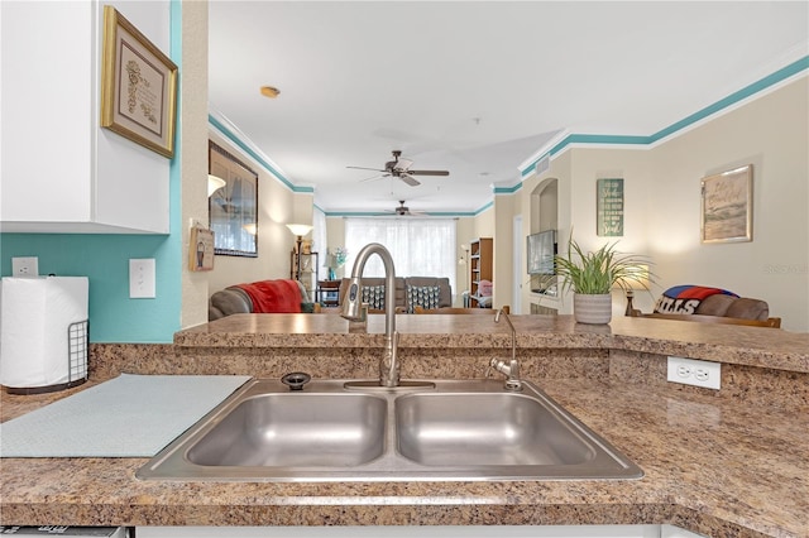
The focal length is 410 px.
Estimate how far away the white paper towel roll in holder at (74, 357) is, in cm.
106.9
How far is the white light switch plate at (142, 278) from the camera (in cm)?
119.7
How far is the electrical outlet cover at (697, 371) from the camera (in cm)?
102.1
